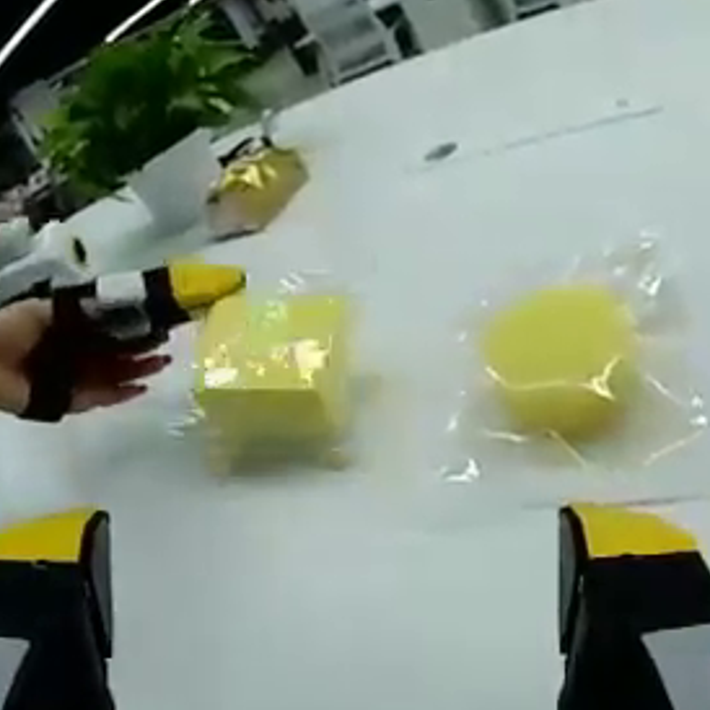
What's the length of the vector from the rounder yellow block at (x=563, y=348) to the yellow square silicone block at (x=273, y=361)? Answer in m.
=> approx. 0.155 metres
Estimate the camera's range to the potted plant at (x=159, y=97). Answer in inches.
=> approx. 30.0 inches
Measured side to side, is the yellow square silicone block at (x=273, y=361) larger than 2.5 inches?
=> yes
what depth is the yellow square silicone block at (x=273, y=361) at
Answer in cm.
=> approx. 30.1 centimetres
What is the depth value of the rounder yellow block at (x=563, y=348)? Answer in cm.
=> approx. 23.5 centimetres
